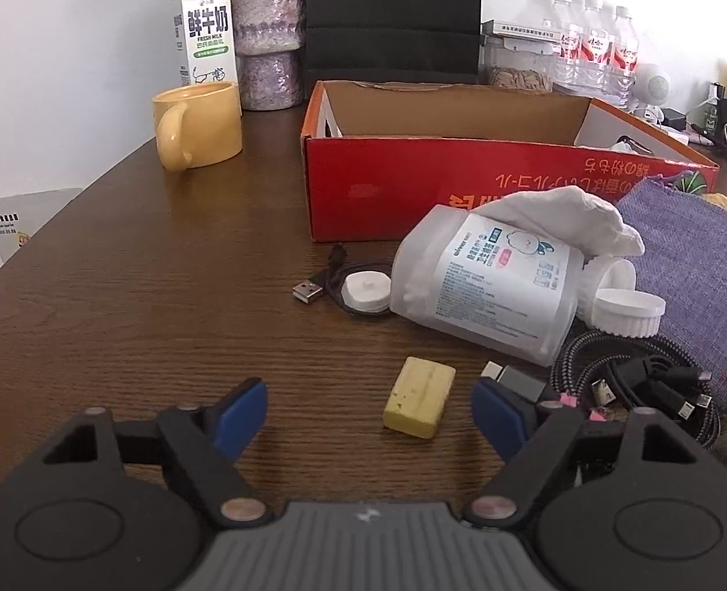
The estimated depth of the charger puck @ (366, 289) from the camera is 0.222 metres.
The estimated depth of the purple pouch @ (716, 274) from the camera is 0.173 metres.
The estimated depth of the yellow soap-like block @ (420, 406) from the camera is 0.160 metres.
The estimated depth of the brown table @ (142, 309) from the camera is 0.225 metres.
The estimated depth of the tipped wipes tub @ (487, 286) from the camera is 0.175 metres.
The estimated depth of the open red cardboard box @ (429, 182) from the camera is 0.251 metres.
